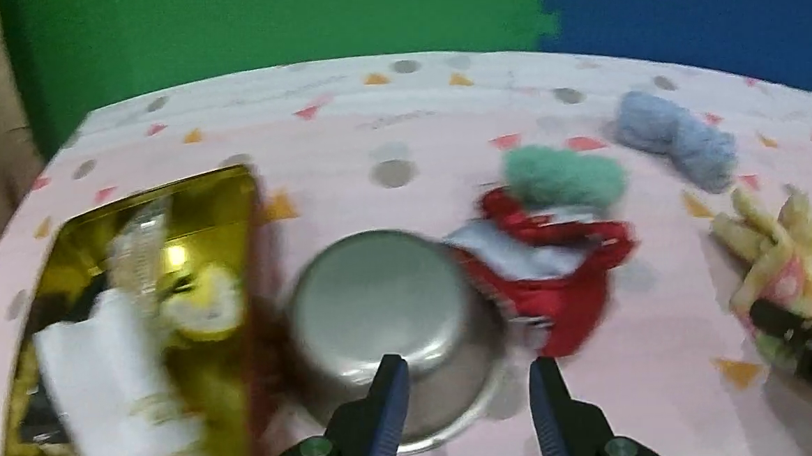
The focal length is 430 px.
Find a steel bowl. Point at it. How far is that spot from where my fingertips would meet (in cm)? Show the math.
Where the fingertips would meet: at (465, 361), depth ≈ 13.1 cm
Steel bowl: at (375, 293), depth ≈ 19.4 cm
Ahead = object depth − fingertip depth = 19.4 − 13.1 = 6.3 cm
Right of the fingertips ≈ -4.2 cm
Down from the fingertips ≈ -1.5 cm
Straight-line distance = √(ahead² + right² + down²) = √(6.3² + (-4.2)² + (-1.5)²) = 7.7 cm
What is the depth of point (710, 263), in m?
0.263
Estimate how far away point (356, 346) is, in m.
0.177
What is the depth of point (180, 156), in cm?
32.7
